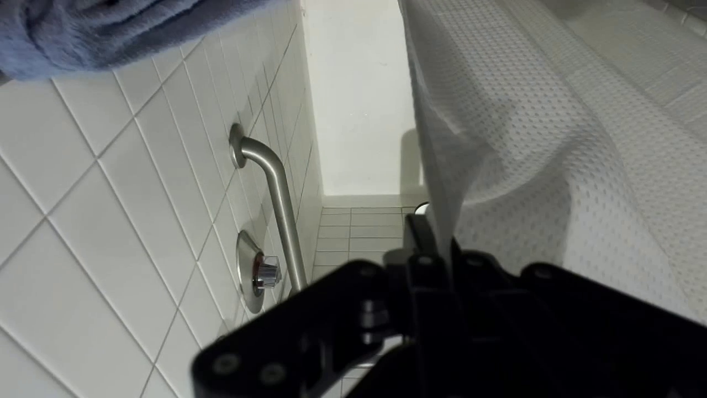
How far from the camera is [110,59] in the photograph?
25.6 cm

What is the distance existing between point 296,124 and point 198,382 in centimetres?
129.5

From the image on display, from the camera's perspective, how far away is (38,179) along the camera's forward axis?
0.309m

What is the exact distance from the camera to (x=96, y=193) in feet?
1.227

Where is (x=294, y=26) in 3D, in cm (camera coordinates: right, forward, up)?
(-19.1, 129.0, 55.0)

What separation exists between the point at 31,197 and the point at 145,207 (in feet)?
0.502

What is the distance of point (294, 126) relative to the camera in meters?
1.289

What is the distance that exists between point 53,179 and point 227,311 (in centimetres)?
43.1

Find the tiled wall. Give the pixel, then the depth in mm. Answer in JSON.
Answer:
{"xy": [127, 220], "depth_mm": 423}

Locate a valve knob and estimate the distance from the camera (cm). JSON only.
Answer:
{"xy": [266, 274], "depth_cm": 80.5}

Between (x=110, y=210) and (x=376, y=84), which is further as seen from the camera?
(x=376, y=84)

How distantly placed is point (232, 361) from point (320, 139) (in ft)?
5.600

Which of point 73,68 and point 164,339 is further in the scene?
point 164,339

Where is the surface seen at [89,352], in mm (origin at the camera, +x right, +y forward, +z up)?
(-243, 372, -141)

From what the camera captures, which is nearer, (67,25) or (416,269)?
(416,269)

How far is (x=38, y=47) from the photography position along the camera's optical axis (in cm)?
23.5

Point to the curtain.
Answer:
(529,104)

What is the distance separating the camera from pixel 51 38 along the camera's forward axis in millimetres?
231

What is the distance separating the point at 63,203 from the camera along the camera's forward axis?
33.5 centimetres

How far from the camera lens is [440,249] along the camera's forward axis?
137 millimetres

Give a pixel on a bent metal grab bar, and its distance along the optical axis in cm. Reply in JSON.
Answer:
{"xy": [279, 193], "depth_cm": 81.0}
